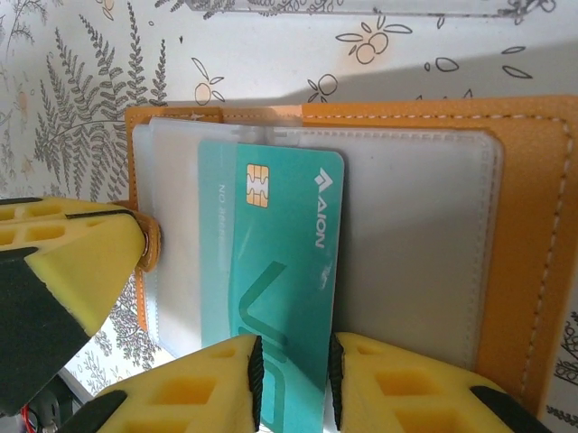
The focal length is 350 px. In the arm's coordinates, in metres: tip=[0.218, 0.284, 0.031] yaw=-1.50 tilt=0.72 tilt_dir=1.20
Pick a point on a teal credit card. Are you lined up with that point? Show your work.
Teal credit card: pixel (275, 244)
Where the gripper would land if it went straight down: (302, 345)
Gap right in the image ≈ -0.009 m
Gap up in the image ≈ 0.028 m
Image right, in the arm's axes = (cos(yaw), sin(yaw)) = (cos(-1.50), sin(-1.50)) = (0.071, -0.997)
Image up, in the arm's axes = (-sin(yaw), cos(yaw)) = (0.997, 0.071)
Move = gap right × image right + gap up × image up = -0.009 × (0.071, -0.997) + 0.028 × (0.997, 0.071) = (0.027, 0.011) m
Goal = tip + move = (0.218, 0.284) + (0.027, 0.011) = (0.245, 0.295) m
Length of the move = √(0.027² + 0.011²) = 0.029 m
Lined up (within 0.02 m)? 0.029 ≥ 0.02, so no
